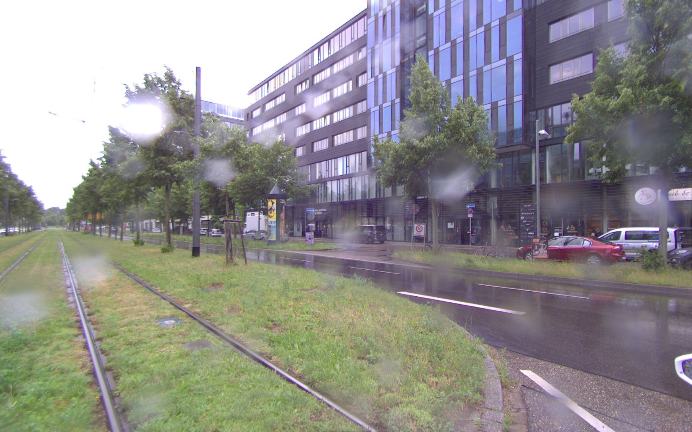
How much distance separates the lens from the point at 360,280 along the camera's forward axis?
8386mm

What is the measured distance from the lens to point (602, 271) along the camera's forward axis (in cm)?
1137

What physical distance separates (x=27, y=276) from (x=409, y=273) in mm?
15938

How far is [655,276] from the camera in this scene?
10773mm

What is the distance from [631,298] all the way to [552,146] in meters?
19.5

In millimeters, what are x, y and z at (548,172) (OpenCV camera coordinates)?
(16352, -3635, 28993)

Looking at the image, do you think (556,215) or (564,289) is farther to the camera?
(556,215)

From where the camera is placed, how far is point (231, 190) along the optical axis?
34360 mm

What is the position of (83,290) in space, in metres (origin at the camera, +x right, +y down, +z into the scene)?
(-6.20, 1.62, 8.28)

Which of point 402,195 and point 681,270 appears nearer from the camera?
point 681,270

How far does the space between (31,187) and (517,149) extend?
76250 millimetres

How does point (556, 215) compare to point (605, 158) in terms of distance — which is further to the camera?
point (556, 215)

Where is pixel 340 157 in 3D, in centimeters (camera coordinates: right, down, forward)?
(-112, -816, 4934)

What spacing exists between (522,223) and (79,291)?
29.0 metres

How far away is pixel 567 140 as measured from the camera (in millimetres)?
13028

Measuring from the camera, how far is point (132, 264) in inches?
547

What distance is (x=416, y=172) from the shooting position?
2110 cm

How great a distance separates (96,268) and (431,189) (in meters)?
16.3

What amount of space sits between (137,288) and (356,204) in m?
38.2

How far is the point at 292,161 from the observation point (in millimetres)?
34183

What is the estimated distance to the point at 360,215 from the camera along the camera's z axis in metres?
45.4

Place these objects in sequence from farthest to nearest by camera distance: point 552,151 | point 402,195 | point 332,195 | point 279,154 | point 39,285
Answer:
point 332,195
point 279,154
point 552,151
point 402,195
point 39,285

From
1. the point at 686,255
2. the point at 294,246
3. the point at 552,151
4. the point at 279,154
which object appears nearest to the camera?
the point at 686,255
